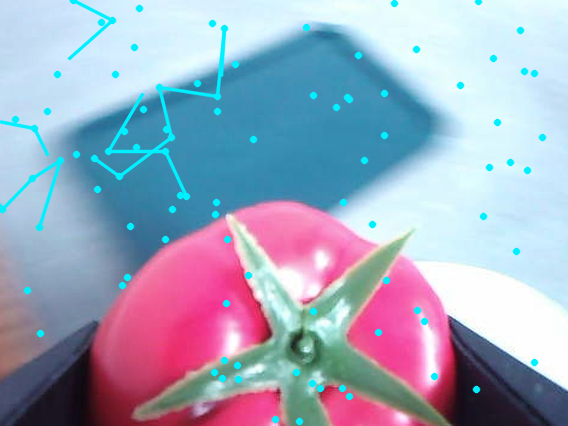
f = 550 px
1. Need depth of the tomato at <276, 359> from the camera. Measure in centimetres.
8.6
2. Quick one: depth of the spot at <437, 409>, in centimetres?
9.6
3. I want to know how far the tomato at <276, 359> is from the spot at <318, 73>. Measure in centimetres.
41.0
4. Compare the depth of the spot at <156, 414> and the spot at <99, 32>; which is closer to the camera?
spot at <156, 414>
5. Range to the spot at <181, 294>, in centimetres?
9.3
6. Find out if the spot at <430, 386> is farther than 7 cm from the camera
yes
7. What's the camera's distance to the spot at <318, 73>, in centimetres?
46.9
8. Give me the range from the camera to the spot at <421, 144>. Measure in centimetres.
43.6
